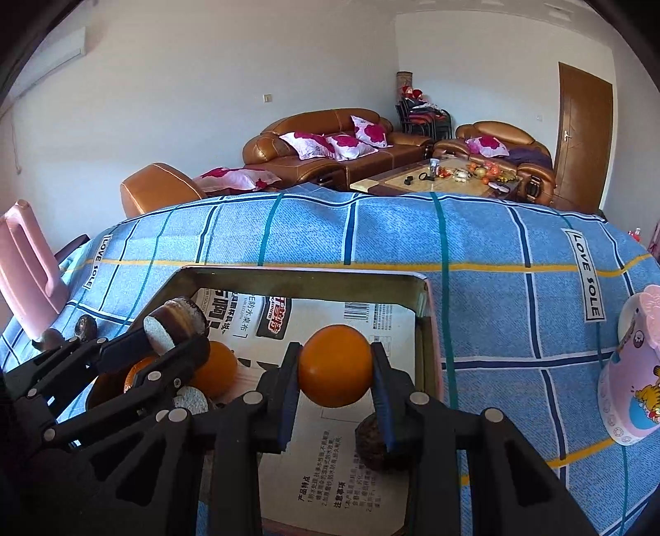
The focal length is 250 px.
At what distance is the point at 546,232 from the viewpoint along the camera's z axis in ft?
0.546

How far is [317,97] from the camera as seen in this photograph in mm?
2380

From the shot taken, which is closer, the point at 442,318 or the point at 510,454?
the point at 510,454

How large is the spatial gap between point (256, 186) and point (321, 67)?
7.521ft

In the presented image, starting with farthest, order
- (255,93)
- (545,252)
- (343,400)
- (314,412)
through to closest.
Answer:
(255,93)
(545,252)
(314,412)
(343,400)

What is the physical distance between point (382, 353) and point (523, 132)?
149.56 inches

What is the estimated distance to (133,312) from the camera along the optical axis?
0.712 ft

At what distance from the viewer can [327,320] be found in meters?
0.186

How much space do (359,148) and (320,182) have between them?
73.3 centimetres

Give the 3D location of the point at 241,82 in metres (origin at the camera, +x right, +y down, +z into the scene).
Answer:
(-0.885, -1.944, 1.746)

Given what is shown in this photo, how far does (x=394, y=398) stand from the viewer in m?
0.078

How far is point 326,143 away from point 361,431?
232.7 cm

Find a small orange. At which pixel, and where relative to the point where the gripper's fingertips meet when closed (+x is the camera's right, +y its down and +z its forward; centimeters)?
(335,370), offset (0.0, -0.2, -3.3)

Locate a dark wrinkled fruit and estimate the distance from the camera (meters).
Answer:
(371, 443), 0.099 meters

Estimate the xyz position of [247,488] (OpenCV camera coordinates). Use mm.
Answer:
(-20, 47, 42)

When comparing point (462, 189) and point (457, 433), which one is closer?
point (457, 433)

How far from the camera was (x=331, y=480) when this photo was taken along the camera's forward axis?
10.3 centimetres

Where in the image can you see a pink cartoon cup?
(630,395)

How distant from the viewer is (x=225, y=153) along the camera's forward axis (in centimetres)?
202.9

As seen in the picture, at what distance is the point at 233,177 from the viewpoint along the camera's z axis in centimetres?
122.1
